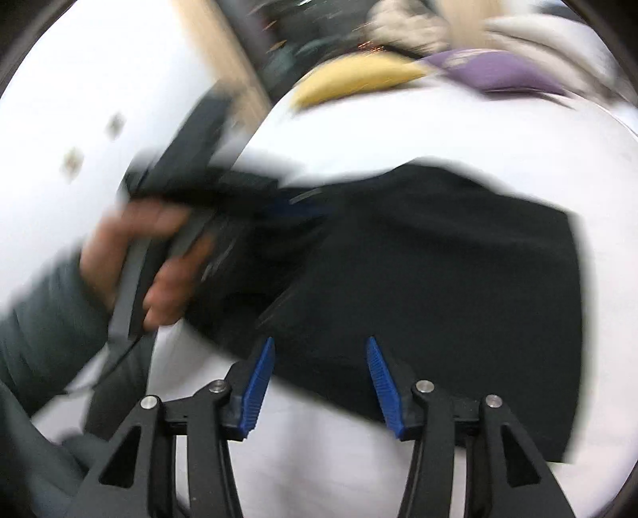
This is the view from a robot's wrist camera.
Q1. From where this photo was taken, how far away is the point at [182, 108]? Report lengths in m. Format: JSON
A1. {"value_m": 1.198}

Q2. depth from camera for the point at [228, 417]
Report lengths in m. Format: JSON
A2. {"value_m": 0.066}

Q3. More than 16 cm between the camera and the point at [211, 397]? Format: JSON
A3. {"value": false}

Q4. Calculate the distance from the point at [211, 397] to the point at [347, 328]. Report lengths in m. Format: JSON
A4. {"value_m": 0.120}

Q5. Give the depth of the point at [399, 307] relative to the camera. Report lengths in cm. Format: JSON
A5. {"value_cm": 17.0}

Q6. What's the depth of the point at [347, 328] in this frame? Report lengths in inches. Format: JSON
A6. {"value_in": 6.9}

